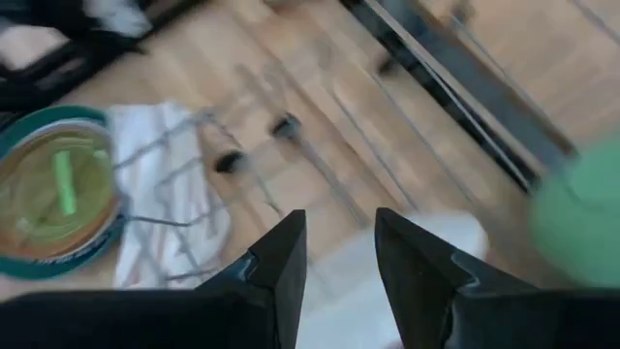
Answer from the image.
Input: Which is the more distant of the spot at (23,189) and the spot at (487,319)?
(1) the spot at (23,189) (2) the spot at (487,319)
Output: (1)
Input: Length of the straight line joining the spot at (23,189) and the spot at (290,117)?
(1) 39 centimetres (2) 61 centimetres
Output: (1)
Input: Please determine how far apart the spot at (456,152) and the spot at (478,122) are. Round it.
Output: 5 centimetres
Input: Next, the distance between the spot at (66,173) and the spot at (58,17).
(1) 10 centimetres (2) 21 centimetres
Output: (2)
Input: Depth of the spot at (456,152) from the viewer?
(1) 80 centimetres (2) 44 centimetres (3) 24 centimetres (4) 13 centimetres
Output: (2)
